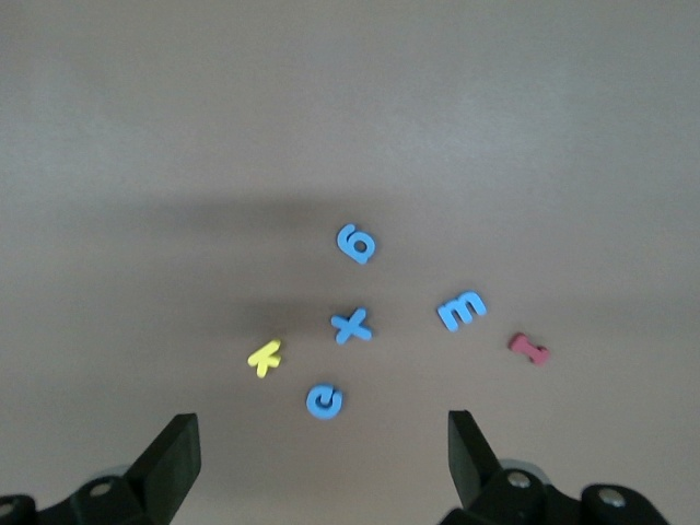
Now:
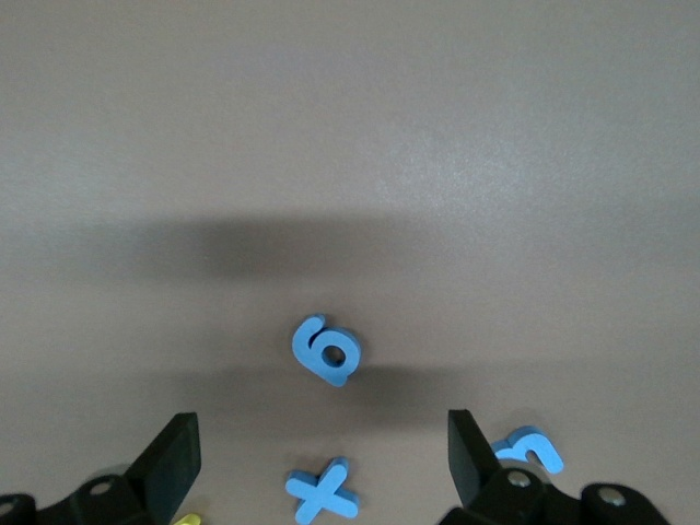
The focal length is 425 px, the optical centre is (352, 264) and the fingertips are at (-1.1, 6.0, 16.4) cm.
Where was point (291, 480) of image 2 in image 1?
[334, 317]
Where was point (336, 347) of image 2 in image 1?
[362, 241]
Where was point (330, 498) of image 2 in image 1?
[356, 328]
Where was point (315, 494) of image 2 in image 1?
[347, 326]
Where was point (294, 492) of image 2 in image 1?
[335, 324]
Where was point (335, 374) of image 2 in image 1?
[360, 256]
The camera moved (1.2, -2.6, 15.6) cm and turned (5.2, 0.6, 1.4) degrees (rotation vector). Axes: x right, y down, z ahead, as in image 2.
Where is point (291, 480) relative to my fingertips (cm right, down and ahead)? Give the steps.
In image 1: (334, 317)
Lens distortion: small
With the camera's turn undone = (334, 317) rotated by (-5.2, -0.6, -1.4) degrees = (331, 357)
Shift in y = 357 - 480 = -123 px
Pixels from centre = 357 - 264 = 93 px
Depth = (focal length * move down - pixels from centre * move ahead) / shift = (425 * (-2.6) - 93 * 15.6) / (-123) = (-1105 - 1450.8) / (-123) = -2555.8 / (-123) = 20.8 cm
Right of the camera: about -3.0 cm
Down from the camera: about 10.8 cm
Offset = (right, down, depth) - fingertips = (-3.0, 10.8, 20.8) - (-1.1, 6.0, 16.4) = (-1.9, 4.8, 4.4) cm
Between the fingers? no
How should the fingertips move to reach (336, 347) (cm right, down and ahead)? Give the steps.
In image 1: (362, 241)
Lens distortion: small
With the camera's turn undone = (362, 241) rotated by (-5.2, -0.6, -1.4) degrees = (357, 279)
Shift in y = 279 - 347 = -68 px
Pixels from centre = 279 - 264 = 15 px
Depth = (focal length * move down - pixels from centre * move ahead) / shift = (425 * (-2.6) - 15 * 15.6) / (-68) = (-1105 - 234) / (-68) = -1339 / (-68) = 19.7 cm
Right of the camera = (x - centre x) * depth / focal length = (336 - 352) * 19.7 / 425 = -0.7 cm
Down from the camera = (y - centre y) * depth / focal length = (347 - 264) * 19.7 / 425 = 3.8 cm
Offset = (right, down, depth) - fingertips = (-0.7, 3.8, 19.7) - (-1.1, 6.0, 16.4) = (0.4, -2.2, 3.3) cm
Between the fingers? no
